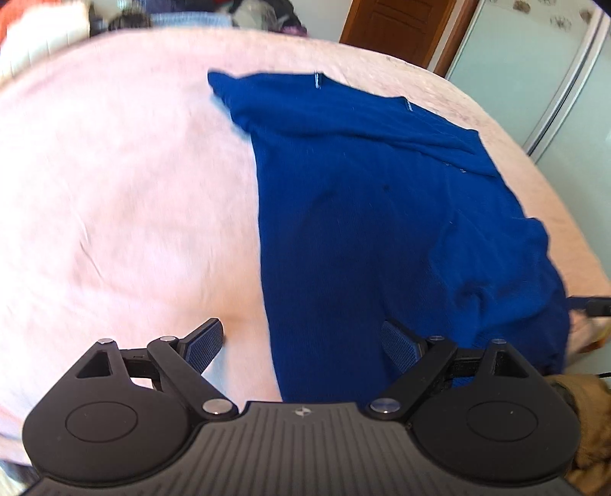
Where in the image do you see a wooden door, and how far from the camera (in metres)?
(397, 27), 1.857 metres

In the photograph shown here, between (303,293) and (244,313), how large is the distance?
0.126ft

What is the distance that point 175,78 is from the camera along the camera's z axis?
0.339 metres

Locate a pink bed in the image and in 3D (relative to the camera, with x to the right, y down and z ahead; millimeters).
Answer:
(114,183), at (-159, -59, 200)

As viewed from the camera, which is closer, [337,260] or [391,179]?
[337,260]

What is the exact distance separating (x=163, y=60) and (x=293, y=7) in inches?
78.97

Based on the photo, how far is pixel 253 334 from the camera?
0.523ft

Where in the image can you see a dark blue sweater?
(374, 213)

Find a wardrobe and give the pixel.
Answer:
(535, 72)

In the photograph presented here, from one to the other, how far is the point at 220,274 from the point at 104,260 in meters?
0.083

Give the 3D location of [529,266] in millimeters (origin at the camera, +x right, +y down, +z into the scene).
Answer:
(264, 15, 255)

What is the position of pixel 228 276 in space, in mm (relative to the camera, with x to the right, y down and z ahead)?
(-47, 15, 178)

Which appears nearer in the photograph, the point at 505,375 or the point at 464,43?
the point at 505,375

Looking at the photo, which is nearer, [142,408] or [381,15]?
[142,408]

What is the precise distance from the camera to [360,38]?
77.17 inches

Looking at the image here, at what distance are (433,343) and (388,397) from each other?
39 millimetres

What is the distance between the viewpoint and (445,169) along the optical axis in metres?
0.334

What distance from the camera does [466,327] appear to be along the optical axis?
17.8cm

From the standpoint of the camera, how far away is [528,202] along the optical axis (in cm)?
38.5

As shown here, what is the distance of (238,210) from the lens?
213 millimetres

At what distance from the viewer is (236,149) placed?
0.261 m
